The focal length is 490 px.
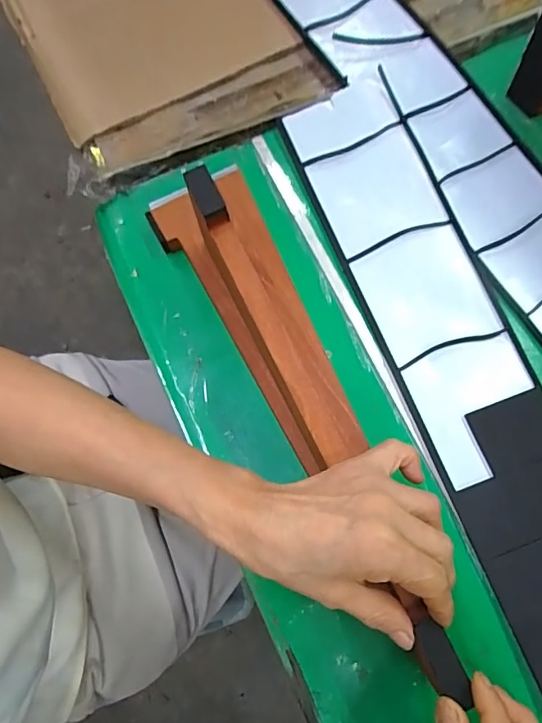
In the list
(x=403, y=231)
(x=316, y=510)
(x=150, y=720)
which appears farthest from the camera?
(x=150, y=720)

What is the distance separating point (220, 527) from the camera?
23.2 cm

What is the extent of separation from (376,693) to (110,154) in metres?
0.482

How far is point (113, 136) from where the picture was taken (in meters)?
0.474

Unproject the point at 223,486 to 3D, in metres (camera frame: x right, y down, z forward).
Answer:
(-0.023, 0.069, 0.245)

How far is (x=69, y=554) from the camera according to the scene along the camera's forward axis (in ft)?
1.246

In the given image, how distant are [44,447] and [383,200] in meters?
0.313

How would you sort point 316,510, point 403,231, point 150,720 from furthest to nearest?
point 150,720 → point 403,231 → point 316,510

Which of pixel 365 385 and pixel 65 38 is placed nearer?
pixel 365 385

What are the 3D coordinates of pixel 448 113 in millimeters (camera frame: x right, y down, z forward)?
(156, -200, 449)

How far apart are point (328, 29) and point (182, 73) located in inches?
5.39

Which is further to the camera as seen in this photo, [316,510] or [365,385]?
[365,385]

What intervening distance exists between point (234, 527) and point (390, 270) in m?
0.252

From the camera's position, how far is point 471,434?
338mm

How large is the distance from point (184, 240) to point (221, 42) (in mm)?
205

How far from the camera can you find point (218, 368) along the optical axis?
37.8 cm

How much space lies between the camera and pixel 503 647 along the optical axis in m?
0.282

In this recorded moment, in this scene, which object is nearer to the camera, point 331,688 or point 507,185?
point 331,688

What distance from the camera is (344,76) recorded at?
18.29 inches

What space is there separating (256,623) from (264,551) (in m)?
0.797

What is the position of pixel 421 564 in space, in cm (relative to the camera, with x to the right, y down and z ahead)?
(7.2, 9.8, 21.1)

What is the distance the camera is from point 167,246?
0.415 metres

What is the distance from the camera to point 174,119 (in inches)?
18.73
